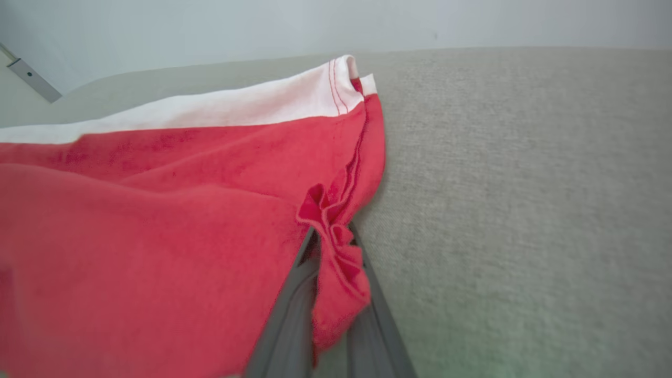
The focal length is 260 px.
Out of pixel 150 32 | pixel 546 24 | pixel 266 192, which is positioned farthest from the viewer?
pixel 150 32

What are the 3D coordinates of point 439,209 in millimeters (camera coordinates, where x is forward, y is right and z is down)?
(106, 45, 0)

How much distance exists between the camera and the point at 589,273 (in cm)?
8.0

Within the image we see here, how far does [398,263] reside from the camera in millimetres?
97

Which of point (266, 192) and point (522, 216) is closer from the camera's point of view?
point (522, 216)

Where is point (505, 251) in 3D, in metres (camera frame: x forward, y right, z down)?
(0.091, 0.063, 0.015)

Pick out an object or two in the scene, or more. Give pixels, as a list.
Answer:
- red cloth [336,252]

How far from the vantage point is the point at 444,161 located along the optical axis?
0.394ft

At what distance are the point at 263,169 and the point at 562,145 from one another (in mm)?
145

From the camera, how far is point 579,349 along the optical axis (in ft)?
0.230

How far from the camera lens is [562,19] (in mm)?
330

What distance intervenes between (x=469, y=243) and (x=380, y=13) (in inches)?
18.30

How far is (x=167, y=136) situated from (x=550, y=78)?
0.238 m

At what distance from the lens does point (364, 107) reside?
14.3 cm

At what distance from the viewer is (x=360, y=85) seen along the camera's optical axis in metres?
0.151

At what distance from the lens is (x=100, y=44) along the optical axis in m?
0.711

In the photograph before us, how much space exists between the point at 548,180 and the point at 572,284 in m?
0.045

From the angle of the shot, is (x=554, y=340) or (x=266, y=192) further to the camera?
(x=266, y=192)
